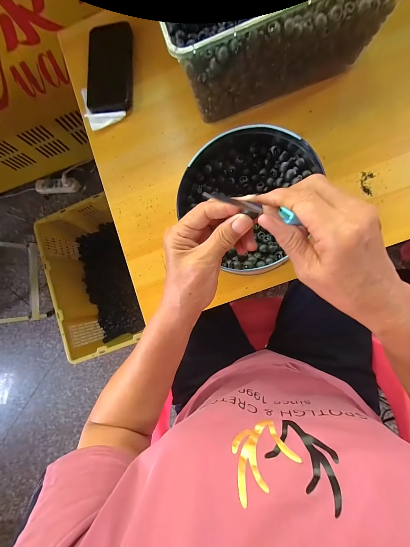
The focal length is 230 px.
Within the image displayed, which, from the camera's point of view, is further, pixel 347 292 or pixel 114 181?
pixel 114 181

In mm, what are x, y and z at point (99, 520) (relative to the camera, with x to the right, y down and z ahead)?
(-75, 174, 165)

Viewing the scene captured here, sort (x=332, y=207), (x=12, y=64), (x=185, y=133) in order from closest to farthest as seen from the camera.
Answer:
1. (x=332, y=207)
2. (x=185, y=133)
3. (x=12, y=64)

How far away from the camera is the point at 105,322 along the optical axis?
868 mm

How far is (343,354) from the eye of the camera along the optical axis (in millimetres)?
407

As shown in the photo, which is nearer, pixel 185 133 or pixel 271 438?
pixel 271 438

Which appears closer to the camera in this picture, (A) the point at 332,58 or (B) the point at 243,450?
(B) the point at 243,450

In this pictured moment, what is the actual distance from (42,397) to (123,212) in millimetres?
977

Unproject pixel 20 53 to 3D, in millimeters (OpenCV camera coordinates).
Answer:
(-412, -493, 523)

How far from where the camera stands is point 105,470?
0.707 feet

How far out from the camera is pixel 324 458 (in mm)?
181

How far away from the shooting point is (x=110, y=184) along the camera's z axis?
1.328ft

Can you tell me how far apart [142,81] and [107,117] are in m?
0.092

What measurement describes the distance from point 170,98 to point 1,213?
1113 millimetres

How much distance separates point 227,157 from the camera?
1.141 ft

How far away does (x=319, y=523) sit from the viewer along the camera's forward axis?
0.484ft

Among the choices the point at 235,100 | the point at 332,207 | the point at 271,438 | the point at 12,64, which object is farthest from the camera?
the point at 12,64

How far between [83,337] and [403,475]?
79.7 cm

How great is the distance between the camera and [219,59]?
0.917 ft

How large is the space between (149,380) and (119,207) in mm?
283

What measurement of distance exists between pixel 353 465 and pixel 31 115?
42.89 inches

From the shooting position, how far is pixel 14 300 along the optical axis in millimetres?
1004

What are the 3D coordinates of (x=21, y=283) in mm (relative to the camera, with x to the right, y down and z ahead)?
(-789, 42, 1002)
